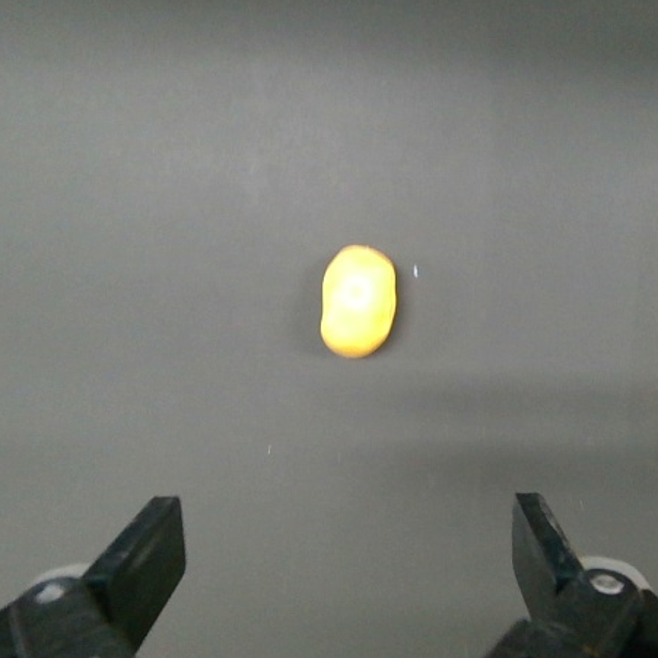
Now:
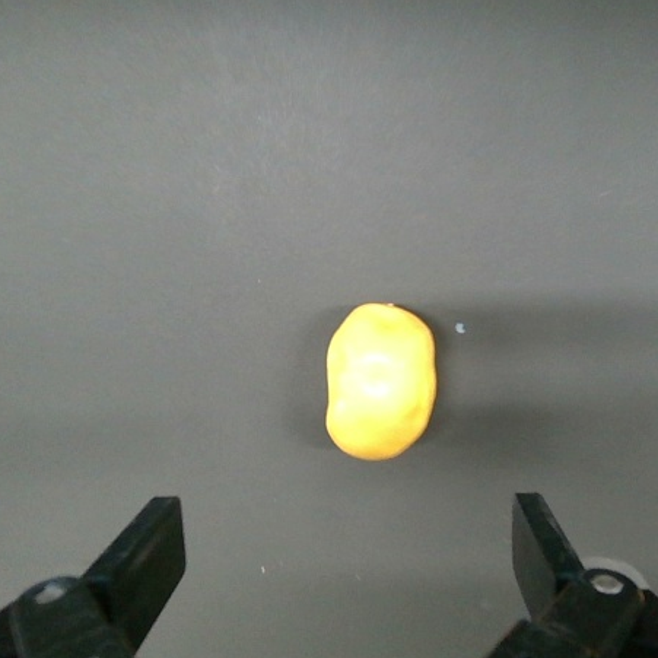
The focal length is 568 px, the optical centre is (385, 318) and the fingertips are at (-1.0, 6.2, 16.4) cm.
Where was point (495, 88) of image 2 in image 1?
[441, 107]
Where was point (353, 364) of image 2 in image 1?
[340, 284]
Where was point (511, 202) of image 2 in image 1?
[450, 185]
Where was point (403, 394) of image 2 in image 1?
[374, 305]
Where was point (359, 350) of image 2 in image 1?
[345, 275]
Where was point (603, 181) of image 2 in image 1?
[512, 172]
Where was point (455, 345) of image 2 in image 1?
[411, 282]
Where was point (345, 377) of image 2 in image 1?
[334, 294]
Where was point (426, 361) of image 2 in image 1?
[390, 284]
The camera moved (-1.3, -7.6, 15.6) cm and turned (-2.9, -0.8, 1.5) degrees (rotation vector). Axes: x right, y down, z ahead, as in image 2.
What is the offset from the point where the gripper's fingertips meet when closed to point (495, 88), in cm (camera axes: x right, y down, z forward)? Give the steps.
Same point in image 1: (441, 107)
Lens distortion: small
Without the rotation = (441, 107) rotated by (2.9, 0.8, -1.5) degrees = (444, 72)
Parallax in x = 444 - 495 = -51 px
Pixels from centre = 444 - 385 = 59 px
Depth = (focal length × move right - pixels from centre × move ahead) / parallax = (568 × (-1.3) - 59 × 15.6) / (-51) = (-738.4 - 920.4) / (-51) = -1658.8 / (-51) = 32.5 cm
Right of the camera = (x - centre x) × depth / focal length = (495 - 385) × 32.5 / 568 = 6.3 cm
Down from the camera = (y - centre y) × depth / focal length = (88 - 318) × 32.5 / 568 = -13.2 cm
Offset = (right, down, depth) - fingertips = (6.3, -13.2, 32.5) - (-1.0, 6.2, 16.4) = (7.3, -19.4, 16.1) cm
Is that point where the fingertips would close? no
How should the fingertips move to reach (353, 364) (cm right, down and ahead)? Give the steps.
Same point in image 1: (340, 284)
Lens distortion: small
Without the rotation = (340, 284) rotated by (2.9, 0.8, -1.5) degrees = (347, 256)
Parallax in y = 256 - 364 = -108 px
Pixels from centre = 256 - 318 = -62 px
Depth = (focal length × move down - pixels from centre × move ahead) / parallax = (568 × (-7.6) - (-62) × 15.6) / (-108) = (-4316.8 - (-967.2)) / (-108) = -3349.6 / (-108) = 31.0 cm
Right of the camera = (x - centre x) × depth / focal length = (353 - 385) × 31.0 / 568 = -1.7 cm
Down from the camera = (y - centre y) × depth / focal length = (364 - 318) × 31.0 / 568 = 2.5 cm
Offset = (right, down, depth) - fingertips = (-1.7, 2.5, 31.0) - (-1.0, 6.2, 16.4) = (-0.7, -3.7, 14.6) cm
Is that point where the fingertips would close? no
